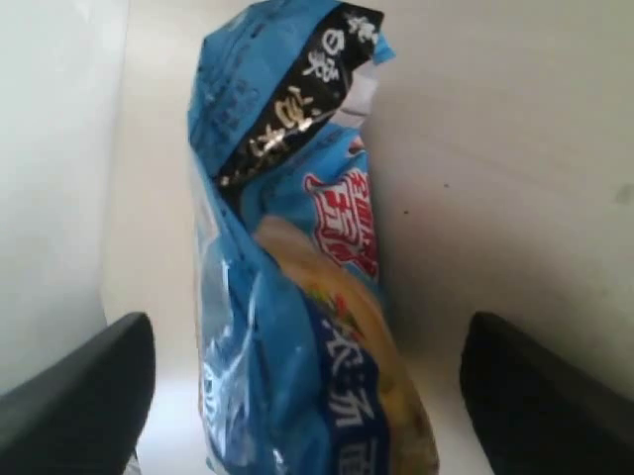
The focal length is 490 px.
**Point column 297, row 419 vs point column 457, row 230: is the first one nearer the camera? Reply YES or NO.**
YES.

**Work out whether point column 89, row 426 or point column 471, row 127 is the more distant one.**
point column 471, row 127

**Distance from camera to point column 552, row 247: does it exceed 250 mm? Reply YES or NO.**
NO.

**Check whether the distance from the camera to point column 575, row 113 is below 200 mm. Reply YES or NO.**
YES.

